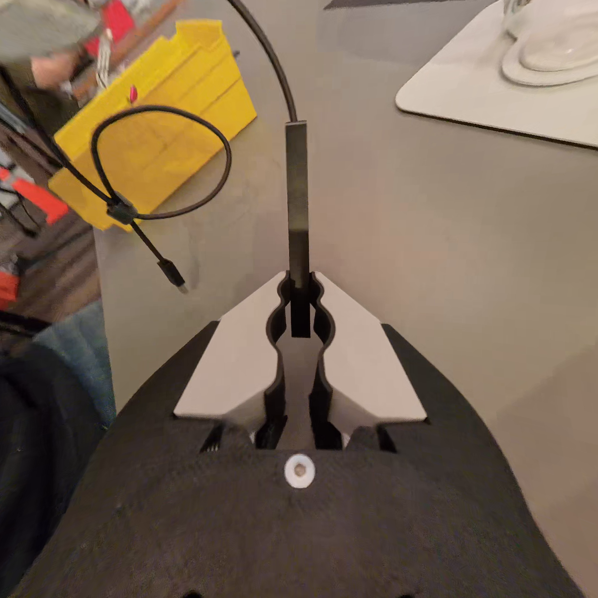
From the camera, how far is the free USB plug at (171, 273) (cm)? 25.0
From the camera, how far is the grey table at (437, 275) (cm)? 17.1
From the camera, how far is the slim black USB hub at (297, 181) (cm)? 12.2
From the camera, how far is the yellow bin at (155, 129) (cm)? 31.9
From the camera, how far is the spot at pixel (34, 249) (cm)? 271.1
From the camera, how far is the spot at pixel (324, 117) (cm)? 30.8
